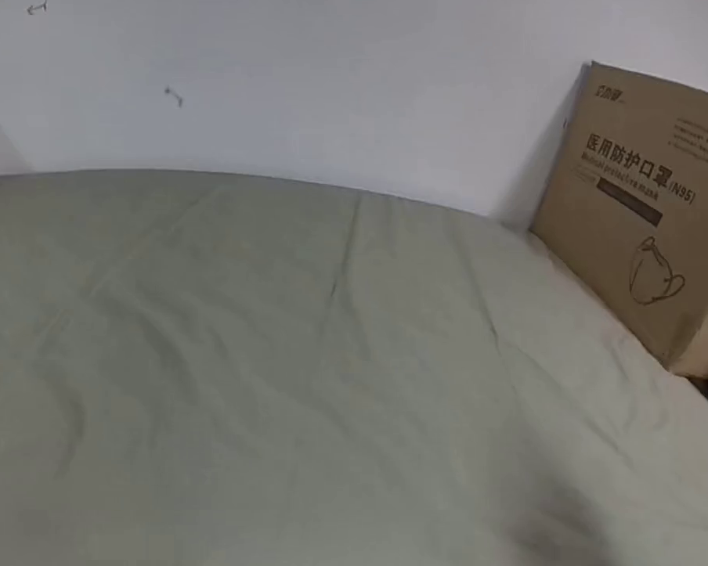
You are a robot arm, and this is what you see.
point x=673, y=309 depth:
27.2 inches
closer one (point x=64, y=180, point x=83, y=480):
point x=83, y=480
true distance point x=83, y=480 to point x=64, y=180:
31.2 inches
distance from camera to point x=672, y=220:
28.4 inches
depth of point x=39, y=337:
14.6 inches
